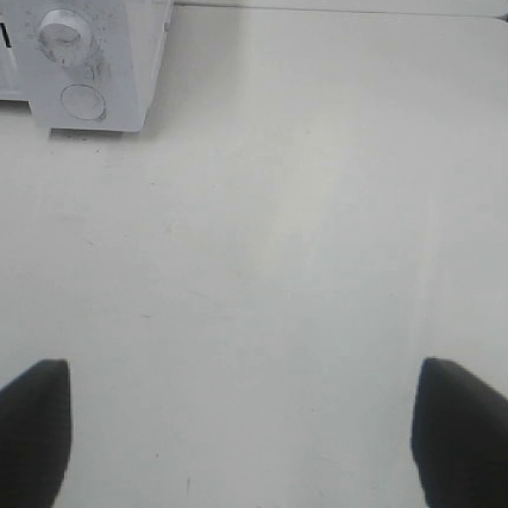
To get my fingers lined up with the round button near (82, 100), which way and how far do I move sideways in centimetres? Answer: The side-to-side move that centers the gripper on the round button near (82, 100) is 12.5 centimeters left.
how far do I still have to push forward to be even with the round button near (82, 100)
I need it in centimetres. Answer: The remaining forward travel before the fingers are even with the round button near (82, 100) is 40.3 centimeters.
